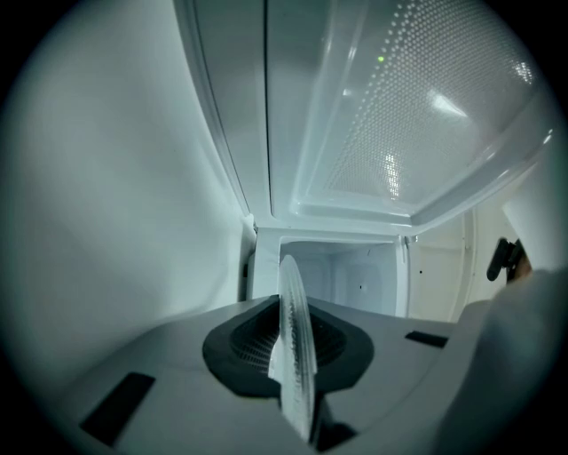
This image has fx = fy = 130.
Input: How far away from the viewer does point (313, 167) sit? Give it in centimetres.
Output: 7.8 cm.
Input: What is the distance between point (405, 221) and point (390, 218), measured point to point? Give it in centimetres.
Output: 2.4 cm.
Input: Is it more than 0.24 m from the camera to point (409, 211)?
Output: No.
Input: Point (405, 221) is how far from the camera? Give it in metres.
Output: 0.124 m.
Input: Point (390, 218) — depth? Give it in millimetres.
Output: 123 mm.
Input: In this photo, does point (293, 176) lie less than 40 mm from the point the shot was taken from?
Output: No.
